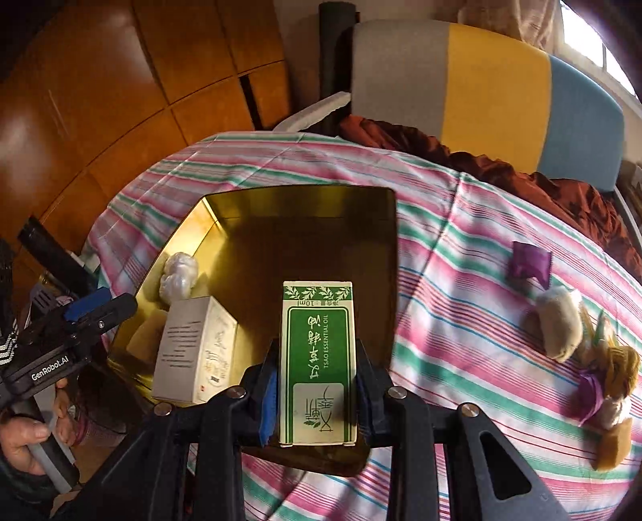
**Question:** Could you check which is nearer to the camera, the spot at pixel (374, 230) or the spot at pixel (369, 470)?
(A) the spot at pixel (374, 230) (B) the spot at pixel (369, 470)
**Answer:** (B)

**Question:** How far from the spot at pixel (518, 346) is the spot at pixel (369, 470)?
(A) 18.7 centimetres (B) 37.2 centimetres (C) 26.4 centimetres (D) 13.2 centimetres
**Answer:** (A)

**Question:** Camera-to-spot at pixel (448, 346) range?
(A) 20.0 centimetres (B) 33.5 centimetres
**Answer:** (A)

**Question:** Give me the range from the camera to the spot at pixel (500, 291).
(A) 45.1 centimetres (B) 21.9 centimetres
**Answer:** (B)

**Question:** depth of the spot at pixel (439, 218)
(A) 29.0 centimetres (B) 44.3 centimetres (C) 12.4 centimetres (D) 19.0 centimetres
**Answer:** (A)

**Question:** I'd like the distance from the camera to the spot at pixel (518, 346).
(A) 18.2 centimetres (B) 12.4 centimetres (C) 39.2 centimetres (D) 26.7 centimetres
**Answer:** (A)

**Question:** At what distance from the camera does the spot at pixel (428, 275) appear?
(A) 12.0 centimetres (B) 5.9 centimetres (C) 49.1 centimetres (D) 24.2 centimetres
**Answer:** (D)

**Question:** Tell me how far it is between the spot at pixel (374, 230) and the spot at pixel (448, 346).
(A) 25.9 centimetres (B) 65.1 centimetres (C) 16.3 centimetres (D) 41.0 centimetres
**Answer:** (C)

